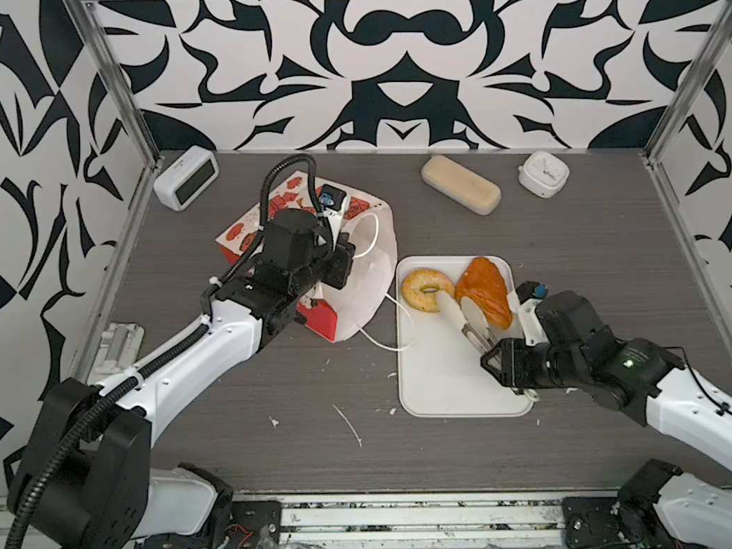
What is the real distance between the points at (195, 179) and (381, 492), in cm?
69.0
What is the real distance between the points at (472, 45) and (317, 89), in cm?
33.6
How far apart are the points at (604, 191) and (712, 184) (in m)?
0.21
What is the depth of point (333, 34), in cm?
105.3
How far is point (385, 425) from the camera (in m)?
0.85
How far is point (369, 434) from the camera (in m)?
0.84
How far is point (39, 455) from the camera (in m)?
0.43
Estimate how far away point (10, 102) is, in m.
0.81
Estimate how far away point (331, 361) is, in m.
0.92
